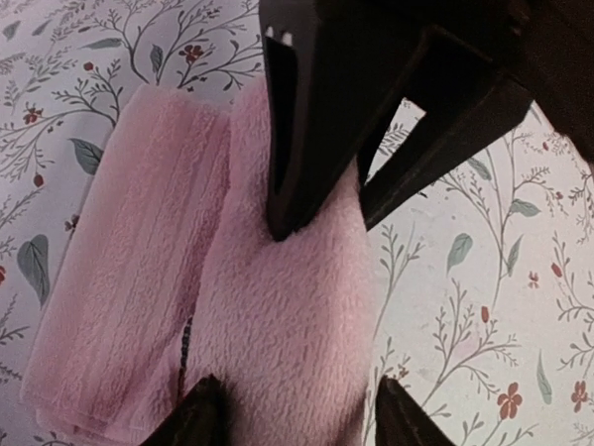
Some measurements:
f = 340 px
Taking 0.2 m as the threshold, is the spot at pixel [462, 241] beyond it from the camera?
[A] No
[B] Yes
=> A
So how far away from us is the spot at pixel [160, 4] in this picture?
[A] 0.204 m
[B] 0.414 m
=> A
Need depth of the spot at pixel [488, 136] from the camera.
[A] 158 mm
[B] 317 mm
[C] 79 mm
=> C
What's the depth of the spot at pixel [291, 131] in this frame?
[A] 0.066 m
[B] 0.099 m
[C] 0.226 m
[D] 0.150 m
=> B
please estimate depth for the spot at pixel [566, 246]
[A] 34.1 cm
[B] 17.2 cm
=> B
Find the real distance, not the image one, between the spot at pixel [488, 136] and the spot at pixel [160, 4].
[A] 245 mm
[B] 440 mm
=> A
